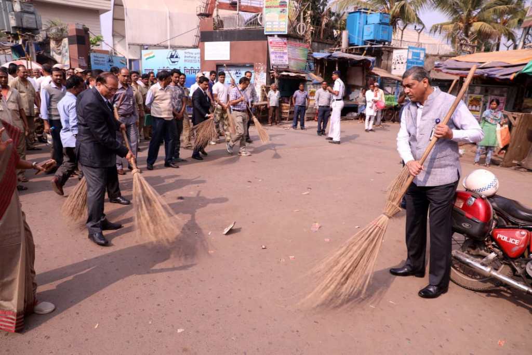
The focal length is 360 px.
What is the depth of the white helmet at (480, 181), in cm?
310.5
